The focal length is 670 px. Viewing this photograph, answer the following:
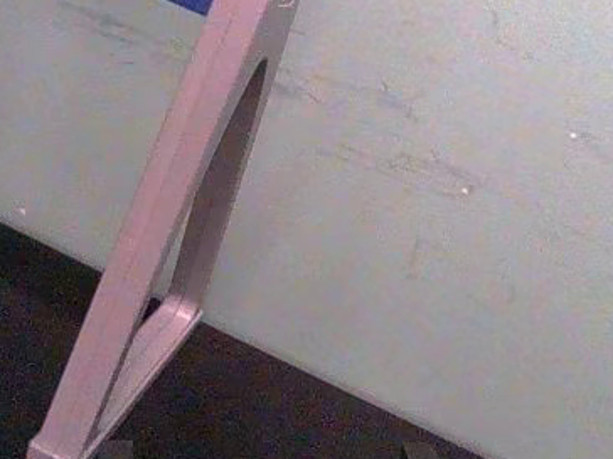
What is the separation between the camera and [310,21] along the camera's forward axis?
38.3cm

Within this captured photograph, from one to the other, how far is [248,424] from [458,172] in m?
0.190

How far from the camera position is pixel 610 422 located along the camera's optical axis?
0.428 metres

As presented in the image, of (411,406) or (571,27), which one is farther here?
(411,406)

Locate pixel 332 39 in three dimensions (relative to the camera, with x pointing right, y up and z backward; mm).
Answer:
(14, 108, -384)

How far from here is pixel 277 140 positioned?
40.7 centimetres

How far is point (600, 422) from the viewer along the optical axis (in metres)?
0.429

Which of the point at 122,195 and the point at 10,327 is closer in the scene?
the point at 10,327

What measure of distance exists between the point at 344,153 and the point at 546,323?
0.524 ft

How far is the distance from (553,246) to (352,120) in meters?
0.137

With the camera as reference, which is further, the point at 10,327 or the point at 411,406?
the point at 411,406

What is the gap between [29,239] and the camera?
1.477 ft

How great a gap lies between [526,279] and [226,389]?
0.626 feet

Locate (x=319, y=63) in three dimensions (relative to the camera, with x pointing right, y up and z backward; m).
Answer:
(0.006, 0.096, -0.390)

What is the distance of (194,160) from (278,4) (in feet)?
0.235

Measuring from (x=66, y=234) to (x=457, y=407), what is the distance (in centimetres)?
29.2

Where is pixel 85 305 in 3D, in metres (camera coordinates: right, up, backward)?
(-0.142, -0.049, -0.412)

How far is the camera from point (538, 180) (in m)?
0.391

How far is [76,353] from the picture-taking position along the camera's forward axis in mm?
278

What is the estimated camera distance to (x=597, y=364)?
418mm

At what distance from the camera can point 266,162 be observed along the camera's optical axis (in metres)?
0.413
